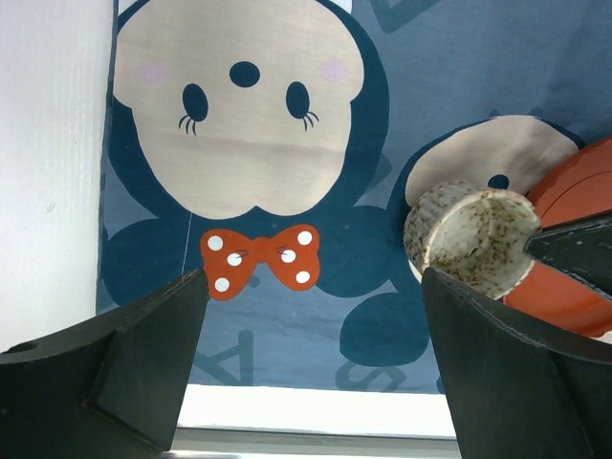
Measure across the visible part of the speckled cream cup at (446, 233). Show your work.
Physical span ≈ 7.0 cm
Opposite edges: (404, 224), (522, 249)
Span in the image = √((522 − 404)² + (249 − 224)²) = 121 px
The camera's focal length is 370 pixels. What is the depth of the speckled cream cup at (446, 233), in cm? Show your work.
Depth = focal length × physical span / span in the image = 370 × 7.0 / 121 = 21.4 cm
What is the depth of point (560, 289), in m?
0.30
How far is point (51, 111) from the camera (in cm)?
19.0
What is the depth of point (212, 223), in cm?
22.8
